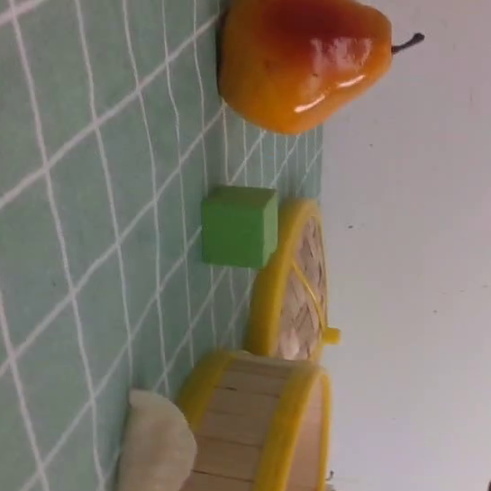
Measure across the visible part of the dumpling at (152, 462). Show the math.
Real size: about 3.3 cm
Edges: (119, 457), (191, 469)
Size in pixels = sqrt((191 - 119)^2 + (469 - 457)^2) = 73 px
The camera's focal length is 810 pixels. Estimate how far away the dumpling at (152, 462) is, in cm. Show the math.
Distance = focal length * real size / size in pixels = 810 * 3.3 / 73 = 36.6 cm
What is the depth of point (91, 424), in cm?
34.7
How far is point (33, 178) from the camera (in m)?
0.267
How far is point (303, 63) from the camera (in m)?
0.409
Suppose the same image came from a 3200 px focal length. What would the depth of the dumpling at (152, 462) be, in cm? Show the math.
Distance = focal length * real size / size in pixels = 3200 * 3.3 / 73 = 144.7 cm
